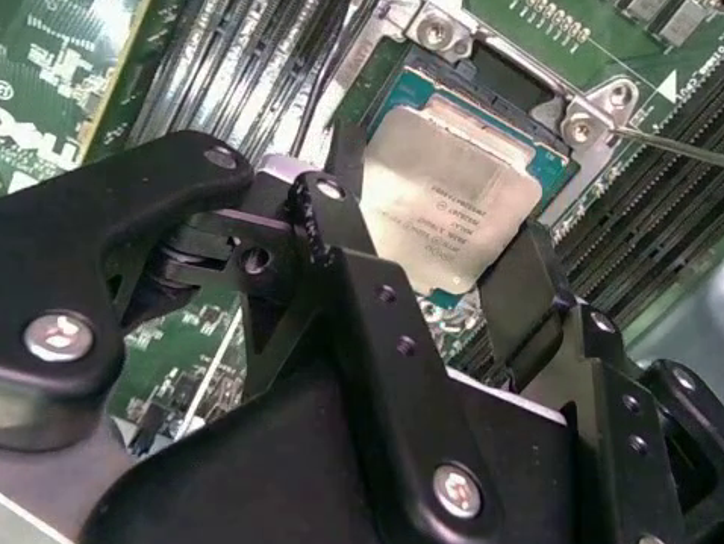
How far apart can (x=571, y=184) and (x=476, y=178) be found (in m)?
0.042

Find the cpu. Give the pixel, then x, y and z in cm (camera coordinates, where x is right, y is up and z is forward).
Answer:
(450, 191), at (2.1, 1.9, 14.1)

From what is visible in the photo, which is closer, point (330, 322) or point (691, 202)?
point (330, 322)

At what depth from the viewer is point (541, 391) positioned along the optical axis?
113 mm

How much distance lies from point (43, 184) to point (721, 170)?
164 mm

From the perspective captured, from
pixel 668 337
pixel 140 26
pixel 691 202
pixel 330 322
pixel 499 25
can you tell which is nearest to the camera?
pixel 330 322

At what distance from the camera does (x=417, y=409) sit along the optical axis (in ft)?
0.232

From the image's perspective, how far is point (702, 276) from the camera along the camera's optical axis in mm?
182

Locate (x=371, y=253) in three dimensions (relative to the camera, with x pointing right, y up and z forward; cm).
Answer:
(0.2, 0.3, 10.1)

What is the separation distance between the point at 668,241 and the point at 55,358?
167 millimetres

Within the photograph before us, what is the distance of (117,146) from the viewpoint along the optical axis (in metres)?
0.157

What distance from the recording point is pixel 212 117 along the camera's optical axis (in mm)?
160

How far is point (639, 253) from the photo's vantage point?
17.7 cm

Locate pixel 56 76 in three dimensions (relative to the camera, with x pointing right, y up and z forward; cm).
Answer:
(-8.0, 5.2, 15.9)

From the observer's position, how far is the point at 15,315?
0.063 m

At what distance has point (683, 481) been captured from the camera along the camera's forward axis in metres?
0.103

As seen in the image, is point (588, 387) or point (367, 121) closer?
point (588, 387)

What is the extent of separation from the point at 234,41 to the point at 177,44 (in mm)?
14
